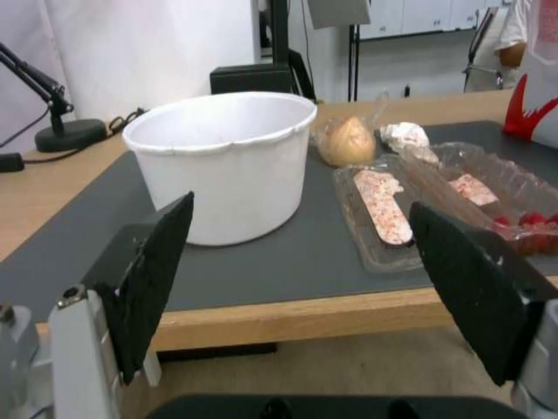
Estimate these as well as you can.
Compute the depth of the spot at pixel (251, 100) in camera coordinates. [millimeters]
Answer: Approx. 443 millimeters
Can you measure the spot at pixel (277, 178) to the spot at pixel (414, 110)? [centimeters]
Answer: Approx. 56.5 centimeters
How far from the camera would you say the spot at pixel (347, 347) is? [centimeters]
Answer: Approx. 117.7 centimeters
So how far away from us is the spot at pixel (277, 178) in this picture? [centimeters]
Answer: Approx. 30.5 centimeters
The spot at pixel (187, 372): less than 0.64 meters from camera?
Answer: No
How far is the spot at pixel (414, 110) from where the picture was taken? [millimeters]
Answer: Approx. 717 millimeters
